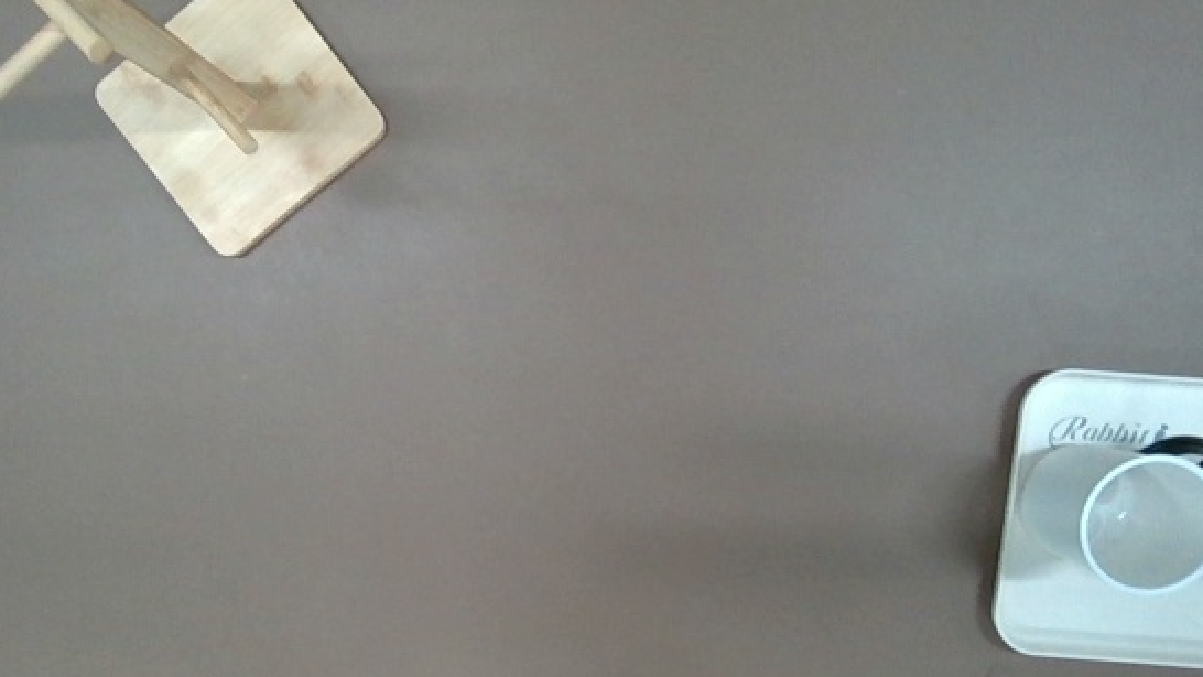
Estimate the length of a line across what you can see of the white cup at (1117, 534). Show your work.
Physical size ≈ 9.5 cm
Opposite edges: (1111, 582), (1130, 451)
Size in pixels = √((1130 − 1111)² + (582 − 451)²) = 132 px
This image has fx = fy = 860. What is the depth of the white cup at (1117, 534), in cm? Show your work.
Depth = focal length × physical size ÷ size in pixels = 860 × 9.5 ÷ 132 = 61.9 cm
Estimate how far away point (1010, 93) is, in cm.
61.7
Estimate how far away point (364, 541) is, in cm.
67.1
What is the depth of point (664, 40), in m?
0.623
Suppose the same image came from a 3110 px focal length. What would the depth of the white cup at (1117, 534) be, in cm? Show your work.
Depth = focal length × physical size ÷ size in pixels = 3110 × 9.5 ÷ 132 = 223.8 cm
